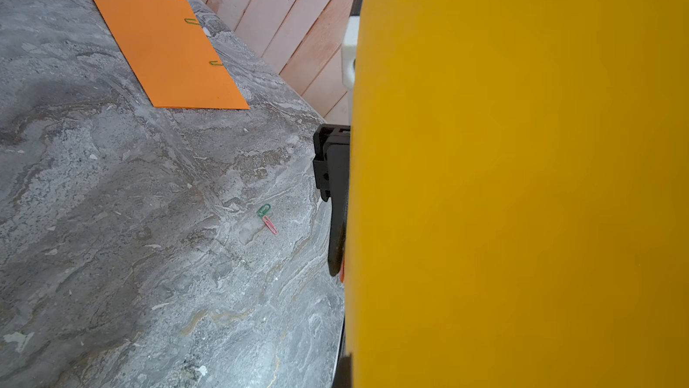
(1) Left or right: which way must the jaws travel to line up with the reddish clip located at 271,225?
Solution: To line up with the reddish clip located at 271,225, the gripper must shift left.
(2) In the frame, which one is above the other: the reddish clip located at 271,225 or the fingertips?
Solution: The reddish clip located at 271,225 appears above the fingertips in the frame.
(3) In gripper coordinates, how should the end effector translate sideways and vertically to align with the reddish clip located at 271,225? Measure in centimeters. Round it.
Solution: The in-plane displacement from the gripper axis to the reddish clip located at 271,225 amounts to 11 centimeters to the left and 11 centimeters down.
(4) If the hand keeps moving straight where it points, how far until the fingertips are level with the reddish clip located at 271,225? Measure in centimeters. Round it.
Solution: The fingertips would come level with the reddish clip located at 271,225 after a forward move of 26 centimeters.
